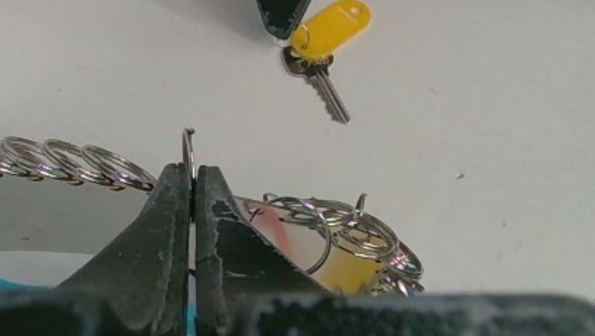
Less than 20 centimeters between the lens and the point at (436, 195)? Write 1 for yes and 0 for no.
0

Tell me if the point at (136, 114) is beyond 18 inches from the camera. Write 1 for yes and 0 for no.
0

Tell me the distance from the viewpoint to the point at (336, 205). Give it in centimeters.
It's 28.5 centimeters away.

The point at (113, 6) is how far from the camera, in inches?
It's about 13.3 inches away.

